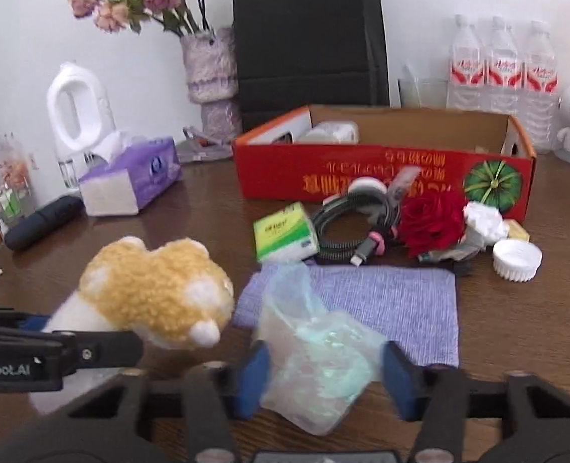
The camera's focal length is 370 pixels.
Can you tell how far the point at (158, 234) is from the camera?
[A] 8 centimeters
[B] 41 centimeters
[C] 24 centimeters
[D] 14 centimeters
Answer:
[B] 41 centimeters
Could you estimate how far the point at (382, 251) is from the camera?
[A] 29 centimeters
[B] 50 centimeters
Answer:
[A] 29 centimeters
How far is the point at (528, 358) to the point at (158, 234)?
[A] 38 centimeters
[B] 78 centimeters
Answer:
[A] 38 centimeters
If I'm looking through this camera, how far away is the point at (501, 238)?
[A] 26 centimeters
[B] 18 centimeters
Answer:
[A] 26 centimeters
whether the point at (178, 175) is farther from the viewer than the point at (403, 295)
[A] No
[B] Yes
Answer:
[B] Yes
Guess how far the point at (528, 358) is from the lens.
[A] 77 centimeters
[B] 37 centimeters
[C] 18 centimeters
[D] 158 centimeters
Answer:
[C] 18 centimeters
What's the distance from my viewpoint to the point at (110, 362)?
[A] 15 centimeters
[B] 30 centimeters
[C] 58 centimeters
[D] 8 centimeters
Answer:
[A] 15 centimeters
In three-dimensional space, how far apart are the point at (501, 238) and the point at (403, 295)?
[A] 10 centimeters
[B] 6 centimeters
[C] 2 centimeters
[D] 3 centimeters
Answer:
[A] 10 centimeters
